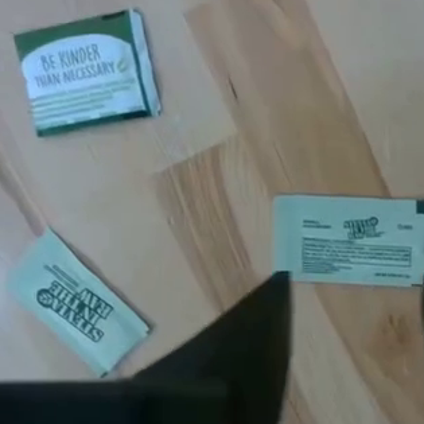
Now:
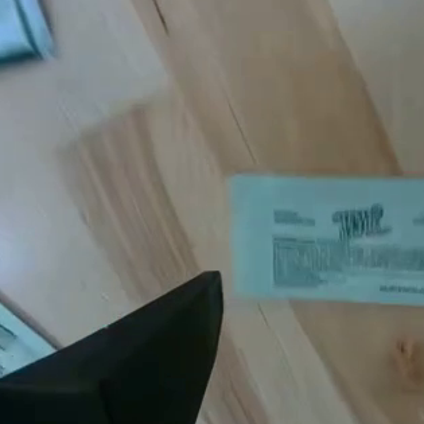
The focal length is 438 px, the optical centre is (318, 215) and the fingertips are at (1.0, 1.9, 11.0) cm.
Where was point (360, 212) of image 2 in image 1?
[362, 221]
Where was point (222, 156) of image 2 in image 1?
[269, 182]
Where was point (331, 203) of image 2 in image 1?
[342, 215]
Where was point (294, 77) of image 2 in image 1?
[318, 130]
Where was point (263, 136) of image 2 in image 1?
[297, 169]
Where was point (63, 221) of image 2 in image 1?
[154, 225]
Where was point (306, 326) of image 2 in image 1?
[323, 301]
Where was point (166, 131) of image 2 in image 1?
[231, 164]
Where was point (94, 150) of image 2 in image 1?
[181, 175]
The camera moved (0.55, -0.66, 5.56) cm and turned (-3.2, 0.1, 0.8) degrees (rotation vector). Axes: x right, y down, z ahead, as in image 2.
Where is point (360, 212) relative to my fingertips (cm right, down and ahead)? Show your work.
Same point in image 1: (362, 221)
Lens distortion: small
With the camera's turn undone = (362, 221) rotated by (3.2, -0.1, -0.8) degrees = (361, 196)
Parallax in y = 196 − 212 = -16 px
Pixels from centre = 196 − 215 = -19 px
Depth = (focal length × move down − pixels from centre × move ahead) ÷ parallax = (438 × (-0.66) − (-19) × 5.56) ÷ (-16) = (-289.08 − (-105.64)) ÷ (-16) = -183.44 ÷ (-16) = 11.5 cm
Right of the camera = (x − centre x) × depth ÷ focal length = (360 − 318) × 11.5 ÷ 438 = 1.1 cm
Down from the camera = (y − centre y) × depth ÷ focal length = (212 − 215) × 11.5 ÷ 438 = -0.1 cm
From the fingertips = (right, down, depth) − fingertips = (1.1, -0.1, 11.5) − (1.0, 1.9, 11.0) = (0.1, -2.0, 0.5) cm
Is that point where the fingertips would close? maybe
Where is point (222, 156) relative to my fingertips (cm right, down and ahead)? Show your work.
Same point in image 1: (269, 182)
Lens distortion: small
With the camera's turn undone = (269, 182) rotated by (3.2, -0.1, -0.8) degrees = (267, 158)
Parallax in x = 267 − 222 = 45 px
Pixels from centre = 267 − 318 = -51 px
Depth = (focal length × move right − pixels from centre × move ahead) ÷ parallax = (438 × 0.55 − (-51) × 5.56) ÷ 45 = (240.9 − (-283.56)) ÷ 45 = 524.46 ÷ 45 = 11.7 cm
Right of the camera = (x − centre x) × depth ÷ focal length = (222 − 318) × 11.7 ÷ 438 = -2.6 cm
Down from the camera = (y − centre y) × depth ÷ focal length = (156 − 215) × 11.7 ÷ 438 = -1.6 cm
From the fingertips = (right, down, depth) − fingertips = (-2.6, -1.6, 11.7) − (1.0, 1.9, 11.0) = (-3.6, -3.5, 0.7) cm
Is that point where the fingertips would close? no
